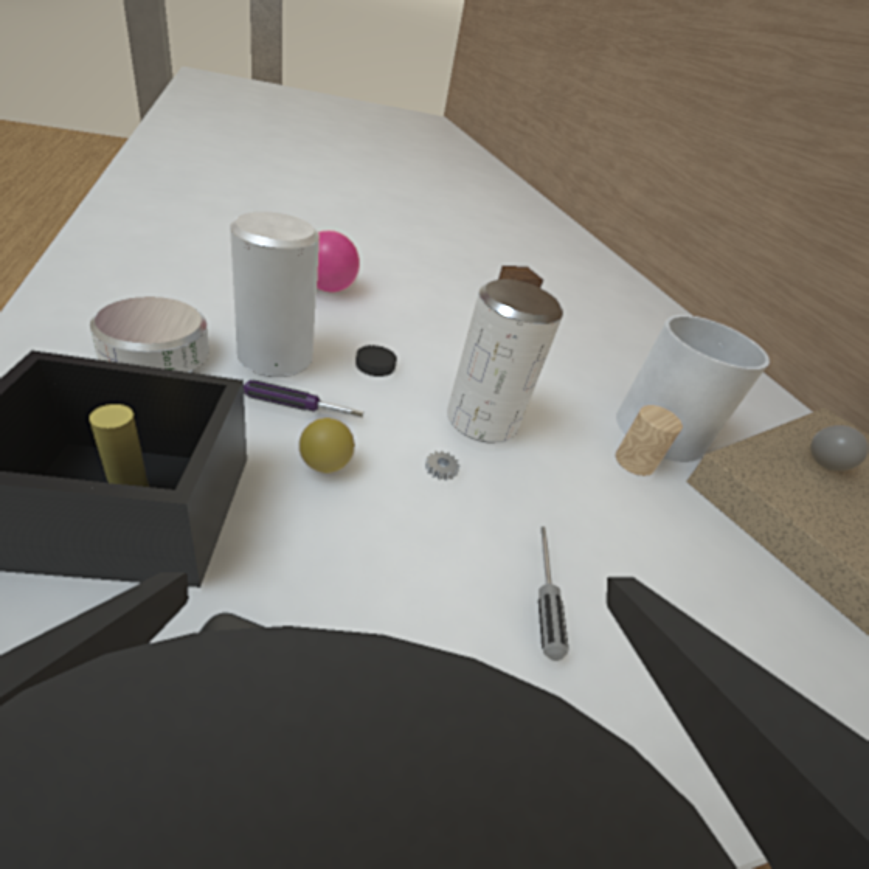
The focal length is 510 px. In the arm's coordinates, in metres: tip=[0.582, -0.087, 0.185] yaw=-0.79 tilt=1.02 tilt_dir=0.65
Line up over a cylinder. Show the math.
Cylinder: at (118, 446)
Spot straight below the gripper: (344, 784)
Offset right in the image ≈ -0.149 m
Offset up in the image ≈ 0.139 m
Image right, in the arm's axes = (cos(yaw), sin(yaw)) = (cos(-0.79), sin(-0.79)) = (0.704, -0.710)
Image up, in the arm's axes = (-sin(yaw), cos(yaw)) = (0.710, 0.704)
Move = offset right · image right + offset up · image up = -0.149 · (0.704, -0.710) + 0.139 · (0.710, 0.704) = (-0.006, 0.204) m
Target = tip + move = (0.582, -0.087) + (-0.006, 0.204) = (0.576, 0.117) m
Distance to move = √((-0.006)² + 0.204²) = 0.204 m
Lined up to begin with (within 0.02 m)? 0.204 ≥ 0.02, so no
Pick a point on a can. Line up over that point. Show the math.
Can: at (502, 359)
Spot straight below the gripper: (344, 784)
Offset right in the image ≈ 0.074 m
Offset up in the image ≈ 0.256 m
Image right, in the arm's axes = (cos(yaw), sin(yaw)) = (cos(-0.79), sin(-0.79)) = (0.704, -0.710)
Image up, in the arm's axes = (-sin(yaw), cos(yaw)) = (0.710, 0.704)
Move = offset right · image right + offset up · image up = 0.074 · (0.704, -0.710) + 0.256 · (0.710, 0.704) = (0.234, 0.128) m
Target = tip + move = (0.582, -0.087) + (0.234, 0.128) = (0.816, 0.041) m
Distance to move = √(0.234² + 0.128²) = 0.267 m
Lined up to begin with (within 0.02 m)? 0.267 ≥ 0.02, so no
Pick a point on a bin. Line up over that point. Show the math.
Bin: at (107, 514)
Spot straight below the gripper: (344, 784)
Offset right in the image ≈ -0.131 m
Offset up in the image ≈ 0.090 m
Image right, in the arm's axes = (cos(yaw), sin(yaw)) = (cos(-0.79), sin(-0.79)) = (0.704, -0.710)
Image up, in the arm's axes = (-sin(yaw), cos(yaw)) = (0.710, 0.704)
Move = offset right · image right + offset up · image up = -0.131 · (0.704, -0.710) + 0.090 · (0.710, 0.704) = (-0.028, 0.156) m
Target = tip + move = (0.582, -0.087) + (-0.028, 0.156) = (0.554, 0.069) m
Distance to move = √((-0.028)² + 0.156²) = 0.158 m
Lined up to begin with (within 0.02 m)? 0.158 ≥ 0.02, so no
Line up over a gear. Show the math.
Gear: at (441, 470)
Spot straight below the gripper: (344, 784)
Offset right in the image ≈ 0.045 m
Offset up in the image ≈ 0.207 m
Image right, in the arm's axes = (cos(yaw), sin(yaw)) = (cos(-0.79), sin(-0.79)) = (0.704, -0.710)
Image up, in the arm's axes = (-sin(yaw), cos(yaw)) = (0.710, 0.704)
Move = offset right · image right + offset up · image up = 0.045 · (0.704, -0.710) + 0.207 · (0.710, 0.704) = (0.179, 0.114) m
Target = tip + move = (0.582, -0.087) + (0.179, 0.114) = (0.761, 0.027) m
Distance to move = √(0.179² + 0.114²) = 0.212 m
Lined up to begin with (within 0.02 m)? 0.212 ≥ 0.02, so no
